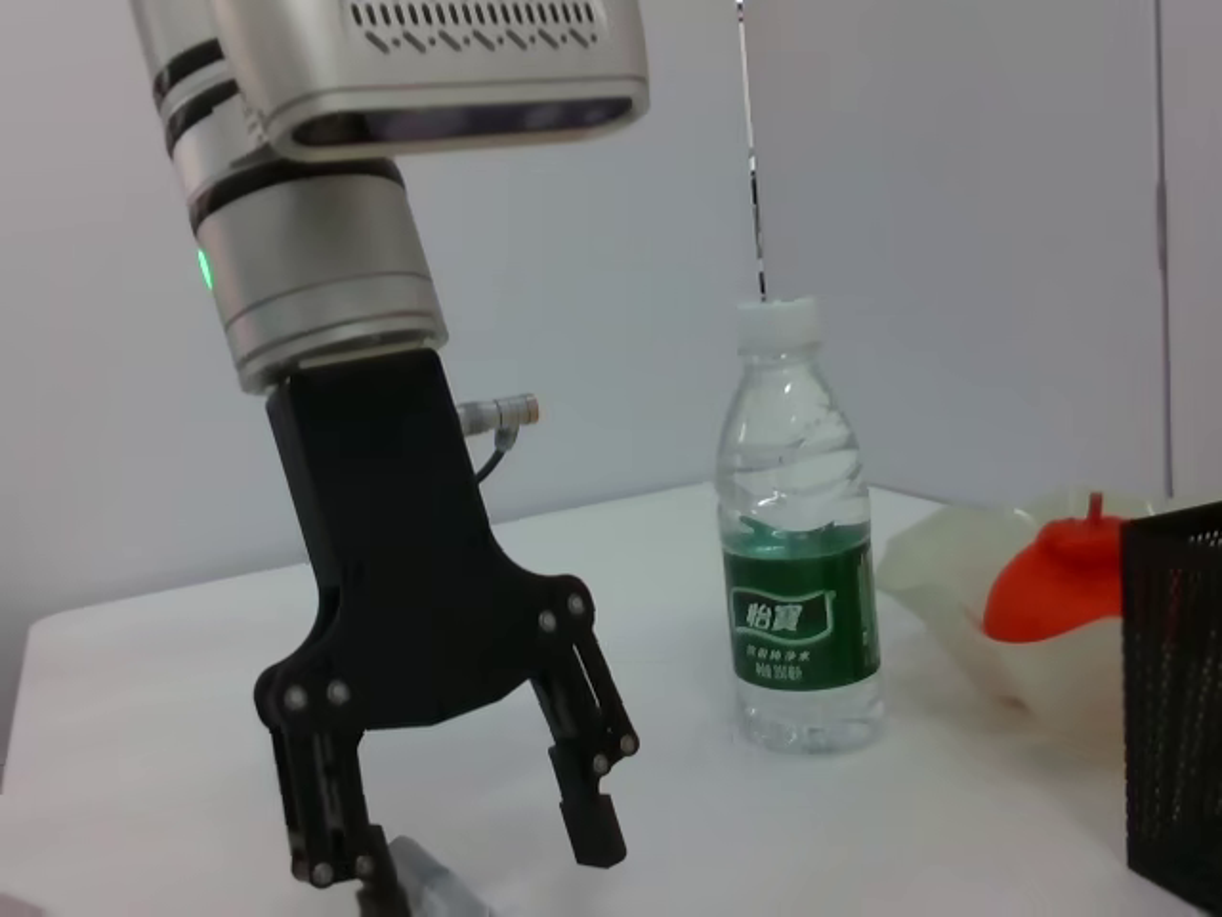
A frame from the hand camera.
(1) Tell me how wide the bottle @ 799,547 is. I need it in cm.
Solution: about 5.7 cm
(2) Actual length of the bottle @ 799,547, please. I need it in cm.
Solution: about 17.4 cm
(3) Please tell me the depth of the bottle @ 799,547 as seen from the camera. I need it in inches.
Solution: about 17.1 in
